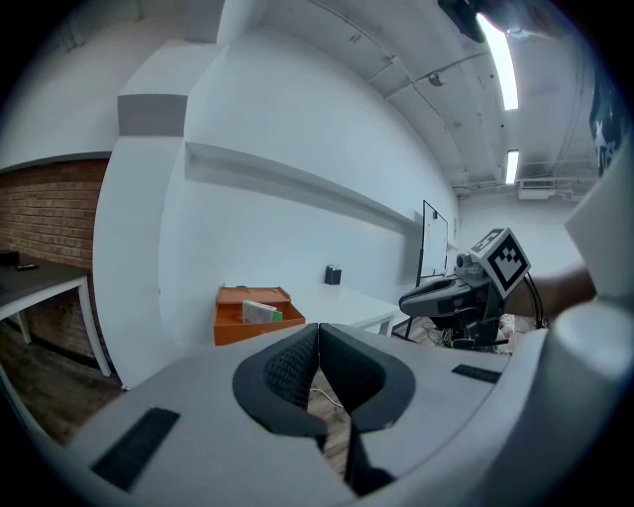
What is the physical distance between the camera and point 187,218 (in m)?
0.715

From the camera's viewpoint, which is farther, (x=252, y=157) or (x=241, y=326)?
(x=252, y=157)

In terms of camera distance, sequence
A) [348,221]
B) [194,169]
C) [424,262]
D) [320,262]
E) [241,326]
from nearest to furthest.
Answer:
[241,326] → [194,169] → [320,262] → [348,221] → [424,262]

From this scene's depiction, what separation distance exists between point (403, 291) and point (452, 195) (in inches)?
145.60

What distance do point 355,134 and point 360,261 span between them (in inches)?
49.61

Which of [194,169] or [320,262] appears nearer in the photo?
[194,169]

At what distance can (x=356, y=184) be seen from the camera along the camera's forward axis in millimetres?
1186

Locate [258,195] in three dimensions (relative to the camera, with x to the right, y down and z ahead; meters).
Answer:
(-0.404, -0.380, 0.931)

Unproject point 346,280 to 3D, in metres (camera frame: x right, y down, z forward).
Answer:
(0.267, 0.275, 1.394)

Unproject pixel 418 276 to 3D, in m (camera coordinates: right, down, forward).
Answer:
(1.238, 0.307, 1.632)

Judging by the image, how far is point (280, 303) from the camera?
0.525 metres

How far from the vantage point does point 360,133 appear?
122.2 cm

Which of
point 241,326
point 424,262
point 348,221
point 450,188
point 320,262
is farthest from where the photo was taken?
point 450,188

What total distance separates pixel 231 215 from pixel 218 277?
1.323ft

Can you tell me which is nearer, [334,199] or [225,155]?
[225,155]

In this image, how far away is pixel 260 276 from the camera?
0.976 metres

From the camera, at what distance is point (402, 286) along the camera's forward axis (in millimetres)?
2009

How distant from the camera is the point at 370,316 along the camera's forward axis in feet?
2.088

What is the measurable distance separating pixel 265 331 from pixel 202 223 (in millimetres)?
787

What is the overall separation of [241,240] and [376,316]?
0.895 m

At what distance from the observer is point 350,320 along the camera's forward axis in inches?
22.85

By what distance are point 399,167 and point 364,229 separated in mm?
1014

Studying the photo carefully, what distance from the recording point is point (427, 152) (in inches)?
89.05
